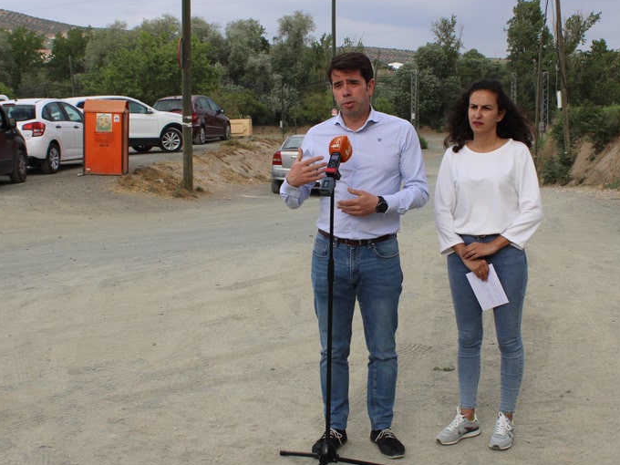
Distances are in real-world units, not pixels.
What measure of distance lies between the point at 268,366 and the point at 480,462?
1.92 m

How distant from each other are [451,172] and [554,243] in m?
6.66

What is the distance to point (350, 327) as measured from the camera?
4.18 m

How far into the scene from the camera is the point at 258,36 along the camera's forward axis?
7307cm

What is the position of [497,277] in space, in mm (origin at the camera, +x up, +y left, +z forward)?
(-219, -909, 4030)

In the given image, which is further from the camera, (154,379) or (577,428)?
(154,379)

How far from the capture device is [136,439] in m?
4.37

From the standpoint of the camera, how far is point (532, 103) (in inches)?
3089

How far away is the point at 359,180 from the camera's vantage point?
13.2ft

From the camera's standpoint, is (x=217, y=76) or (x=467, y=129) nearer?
(x=467, y=129)

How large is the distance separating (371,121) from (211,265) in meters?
5.43

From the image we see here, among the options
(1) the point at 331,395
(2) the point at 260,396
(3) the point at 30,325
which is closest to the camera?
(1) the point at 331,395

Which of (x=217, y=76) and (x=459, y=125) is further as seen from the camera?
(x=217, y=76)

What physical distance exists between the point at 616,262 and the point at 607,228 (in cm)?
299

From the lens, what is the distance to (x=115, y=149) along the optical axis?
1788 cm

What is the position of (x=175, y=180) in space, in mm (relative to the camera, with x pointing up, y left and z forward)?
(1209, 3081, 19398)

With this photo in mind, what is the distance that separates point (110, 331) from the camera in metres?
6.52

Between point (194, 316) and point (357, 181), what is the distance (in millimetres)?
3288

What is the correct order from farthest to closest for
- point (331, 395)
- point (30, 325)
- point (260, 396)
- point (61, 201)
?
point (61, 201) > point (30, 325) > point (260, 396) > point (331, 395)

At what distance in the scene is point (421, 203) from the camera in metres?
4.03

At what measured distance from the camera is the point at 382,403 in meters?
4.18

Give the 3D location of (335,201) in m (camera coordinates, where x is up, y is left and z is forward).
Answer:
(0.14, -0.12, 3.91)

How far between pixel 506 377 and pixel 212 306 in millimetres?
3592
